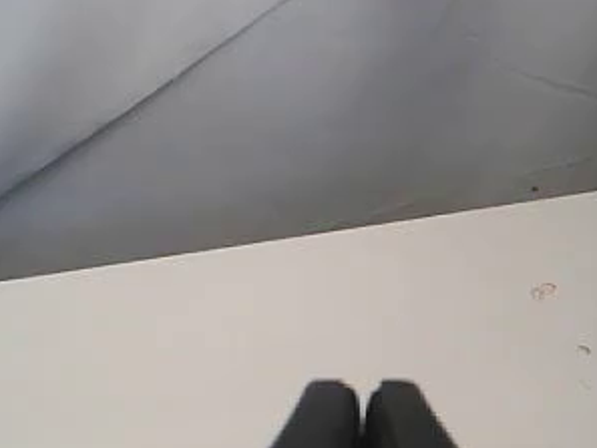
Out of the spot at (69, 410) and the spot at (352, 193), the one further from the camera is the spot at (352, 193).
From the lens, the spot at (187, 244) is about 103.3 cm away.
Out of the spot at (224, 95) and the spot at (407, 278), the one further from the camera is the spot at (224, 95).
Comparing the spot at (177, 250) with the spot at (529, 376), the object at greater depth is the spot at (177, 250).
